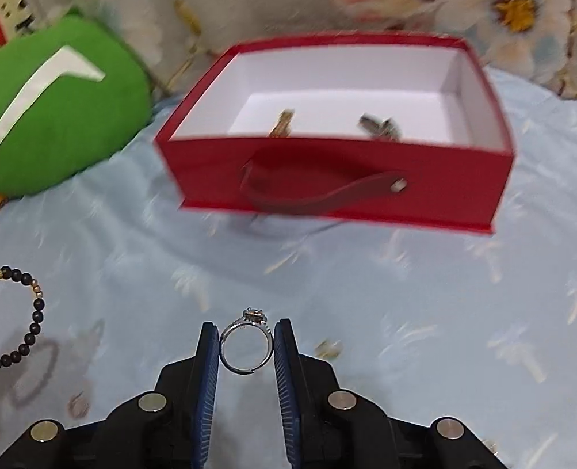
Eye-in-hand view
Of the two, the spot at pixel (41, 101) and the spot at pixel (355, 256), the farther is the spot at pixel (41, 101).
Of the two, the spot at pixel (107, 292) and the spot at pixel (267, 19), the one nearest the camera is the spot at pixel (107, 292).
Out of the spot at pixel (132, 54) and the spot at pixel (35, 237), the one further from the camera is the spot at pixel (132, 54).
